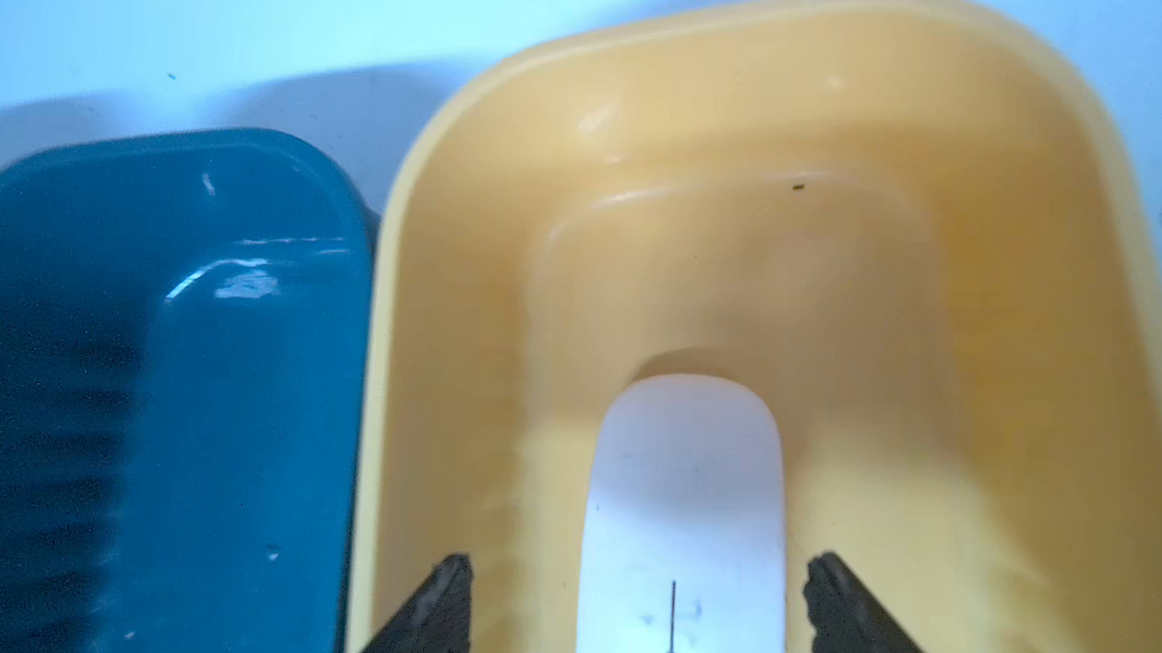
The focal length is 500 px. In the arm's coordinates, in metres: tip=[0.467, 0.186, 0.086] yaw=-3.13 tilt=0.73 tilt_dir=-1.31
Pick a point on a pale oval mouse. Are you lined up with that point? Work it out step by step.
Pale oval mouse: pixel (684, 511)
Where the gripper would land if it went straight down: (675, 537)
Offset right in the picture ≈ 0.002 m
Offset up in the picture ≈ 0.006 m
Picture right, in the arm's axes = (cos(yaw), sin(yaw)) = (cos(-3.13), sin(-3.13)) = (-1.000, -0.012)
Picture up, in the arm's axes = (-sin(yaw), cos(yaw)) = (0.012, -1.000)
Move = offset right * picture right + offset up * picture up = 0.002 * (-1.000, -0.012) + 0.006 * (0.012, -1.000) = (-0.002, -0.006) m
New position = tip + move = (0.467, 0.186) + (-0.002, -0.006) = (0.465, 0.180) m
Length of the move = sqrt((-0.002)^2 + (-0.006)^2) = 0.006 m
Lined up (within 0.02 m)? 0.006 < 0.02, so yes
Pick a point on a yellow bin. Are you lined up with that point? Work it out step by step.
Yellow bin: pixel (780, 49)
Where the gripper would land if it went straight down: (675, 537)
Offset right in the picture ≈ 0.032 m
Offset up in the picture ≈ 0.114 m
Picture right, in the arm's axes = (cos(yaw), sin(yaw)) = (cos(-3.13), sin(-3.13)) = (-1.000, -0.012)
Picture up, in the arm's axes = (-sin(yaw), cos(yaw)) = (0.012, -1.000)
Move = offset right * picture right + offset up * picture up = 0.032 * (-1.000, -0.012) + 0.114 * (0.012, -1.000) = (-0.031, -0.114) m
New position = tip + move = (0.467, 0.186) + (-0.031, -0.114) = (0.436, 0.072) m
Length of the move = sqrt((-0.031)^2 + (-0.114)^2) = 0.118 m
Lined up (within 0.02 m)? 0.118 >= 0.02, so no
